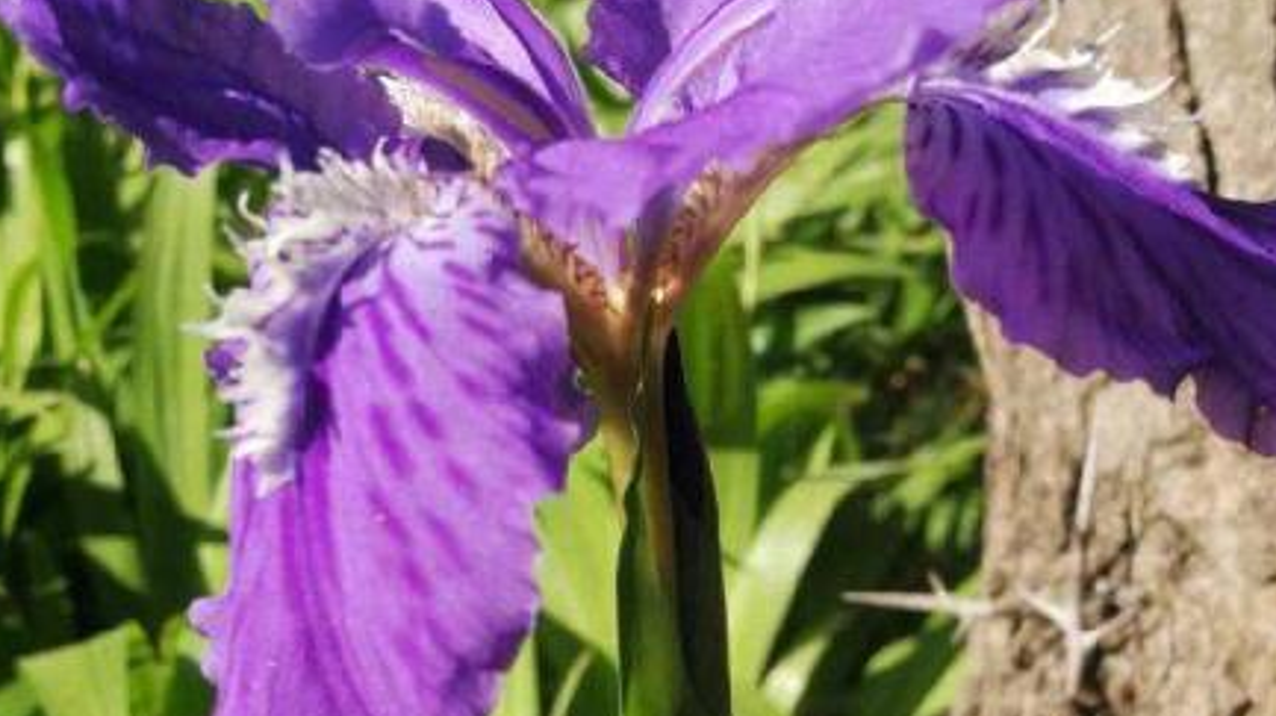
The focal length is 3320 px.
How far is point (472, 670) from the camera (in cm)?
20.8
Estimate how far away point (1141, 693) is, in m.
0.359
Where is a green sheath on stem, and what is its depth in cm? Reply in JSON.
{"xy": [679, 693], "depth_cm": 22.9}
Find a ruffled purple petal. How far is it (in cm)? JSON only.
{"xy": [384, 528], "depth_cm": 21.1}
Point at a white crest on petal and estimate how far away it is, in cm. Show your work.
Position in the image: (307, 284)
Edge pixels: (234, 452), (381, 151)
Size in pixels = sqrt((381 - 234)**2 + (452 - 151)**2) = 335 px
True size ~ 2.3 cm
Depth = focal length * true size / size in pixels = 3320 * 2.3 / 335 = 22.8 cm
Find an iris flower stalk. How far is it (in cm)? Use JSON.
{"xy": [584, 263], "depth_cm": 23.6}
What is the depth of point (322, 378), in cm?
22.0
